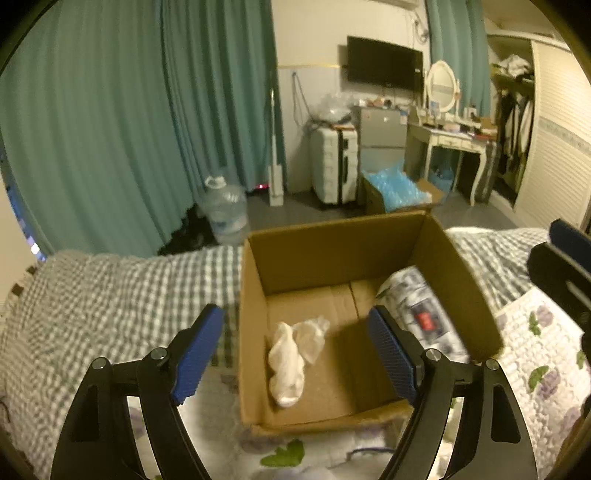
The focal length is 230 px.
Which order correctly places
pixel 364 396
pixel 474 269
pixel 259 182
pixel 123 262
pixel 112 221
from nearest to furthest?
pixel 364 396, pixel 474 269, pixel 123 262, pixel 112 221, pixel 259 182

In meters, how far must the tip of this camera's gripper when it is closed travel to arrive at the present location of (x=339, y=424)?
0.083

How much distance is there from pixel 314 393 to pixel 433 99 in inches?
91.53

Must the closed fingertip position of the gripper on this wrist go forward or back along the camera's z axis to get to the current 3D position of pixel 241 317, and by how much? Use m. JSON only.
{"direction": "forward", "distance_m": 0.037}

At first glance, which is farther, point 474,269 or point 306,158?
point 306,158

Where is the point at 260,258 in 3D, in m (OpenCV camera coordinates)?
(-0.036, 0.010, 0.253)

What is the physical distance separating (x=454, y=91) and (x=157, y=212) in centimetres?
275.3

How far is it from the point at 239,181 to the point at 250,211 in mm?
366

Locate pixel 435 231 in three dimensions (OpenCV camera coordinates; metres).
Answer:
(0.165, -0.020, 0.227)

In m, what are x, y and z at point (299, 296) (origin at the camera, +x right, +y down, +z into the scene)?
(0.009, 0.064, 0.300)

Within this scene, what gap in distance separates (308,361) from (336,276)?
119 millimetres

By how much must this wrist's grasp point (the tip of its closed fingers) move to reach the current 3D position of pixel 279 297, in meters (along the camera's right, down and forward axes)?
(-0.018, 0.030, 0.170)

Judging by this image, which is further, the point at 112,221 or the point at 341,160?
the point at 341,160

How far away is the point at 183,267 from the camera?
14.27 inches

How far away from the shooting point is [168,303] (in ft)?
1.027

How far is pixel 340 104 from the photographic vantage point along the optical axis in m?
1.416

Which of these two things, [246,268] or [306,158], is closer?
[246,268]

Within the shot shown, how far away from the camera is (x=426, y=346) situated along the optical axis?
0.154 m

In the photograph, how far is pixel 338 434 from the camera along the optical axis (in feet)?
0.579

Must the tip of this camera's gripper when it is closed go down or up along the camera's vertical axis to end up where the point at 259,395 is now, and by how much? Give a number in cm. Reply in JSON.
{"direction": "down", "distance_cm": 8.9}

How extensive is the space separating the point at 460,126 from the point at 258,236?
7.249 ft

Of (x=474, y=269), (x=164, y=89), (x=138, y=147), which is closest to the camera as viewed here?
(x=474, y=269)

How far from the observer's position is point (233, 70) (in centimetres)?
136.8

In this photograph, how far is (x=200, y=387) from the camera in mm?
216

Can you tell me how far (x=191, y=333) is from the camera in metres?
0.080

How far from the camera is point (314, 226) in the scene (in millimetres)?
233

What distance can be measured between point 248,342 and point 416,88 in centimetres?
225.3
